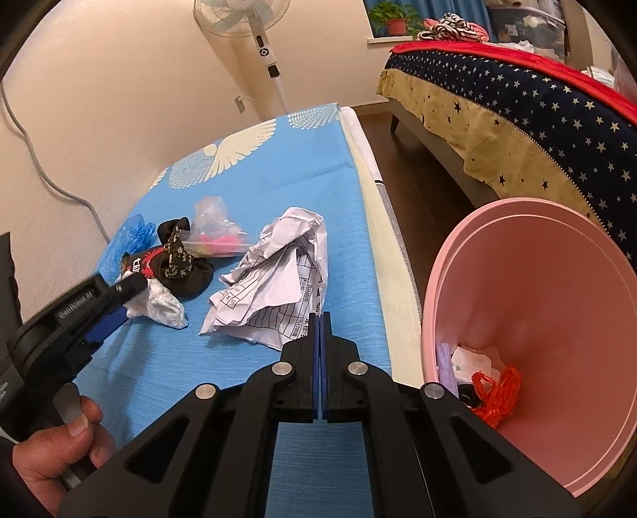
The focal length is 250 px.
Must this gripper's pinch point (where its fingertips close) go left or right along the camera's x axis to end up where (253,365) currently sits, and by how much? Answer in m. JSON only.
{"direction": "left", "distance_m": 0.040}

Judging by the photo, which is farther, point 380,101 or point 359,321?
point 380,101

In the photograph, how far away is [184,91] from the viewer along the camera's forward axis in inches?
23.07

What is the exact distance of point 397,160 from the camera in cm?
92.1

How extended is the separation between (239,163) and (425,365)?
1.238 ft

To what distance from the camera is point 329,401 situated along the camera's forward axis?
0.07 meters

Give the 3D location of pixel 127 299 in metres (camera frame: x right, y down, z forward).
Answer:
(-0.146, 0.029, 0.145)

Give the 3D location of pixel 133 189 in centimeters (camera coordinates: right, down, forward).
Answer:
(-41.4, -16.1, 41.5)

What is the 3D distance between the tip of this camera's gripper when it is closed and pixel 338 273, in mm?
40

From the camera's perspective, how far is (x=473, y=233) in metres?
0.17

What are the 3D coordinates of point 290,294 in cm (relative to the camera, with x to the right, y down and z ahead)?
(-1.4, 1.7, 12.6)

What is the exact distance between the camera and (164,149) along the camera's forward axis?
521 mm

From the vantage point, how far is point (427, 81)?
45.5 cm

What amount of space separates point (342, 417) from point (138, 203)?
56.0 centimetres

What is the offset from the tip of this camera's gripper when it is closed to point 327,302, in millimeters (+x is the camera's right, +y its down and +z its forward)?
(4, -13, 14)

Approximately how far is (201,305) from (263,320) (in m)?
0.08

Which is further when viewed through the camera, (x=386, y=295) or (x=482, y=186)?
(x=482, y=186)

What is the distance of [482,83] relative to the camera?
24.9cm

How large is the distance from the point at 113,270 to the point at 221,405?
319 millimetres

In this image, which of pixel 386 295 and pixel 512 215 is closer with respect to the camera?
pixel 386 295

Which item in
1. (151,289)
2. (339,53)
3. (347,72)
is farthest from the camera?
(347,72)

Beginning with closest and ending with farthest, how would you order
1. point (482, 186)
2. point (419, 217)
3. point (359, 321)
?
point (359, 321) < point (482, 186) < point (419, 217)

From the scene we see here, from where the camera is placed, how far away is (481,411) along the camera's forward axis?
0.23m

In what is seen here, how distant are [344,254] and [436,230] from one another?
0.60m

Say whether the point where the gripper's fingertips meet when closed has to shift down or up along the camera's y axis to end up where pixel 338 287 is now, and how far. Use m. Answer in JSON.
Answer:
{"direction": "up", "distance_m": 0.021}

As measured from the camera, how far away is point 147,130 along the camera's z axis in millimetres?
446

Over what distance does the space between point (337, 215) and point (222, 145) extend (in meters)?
0.39
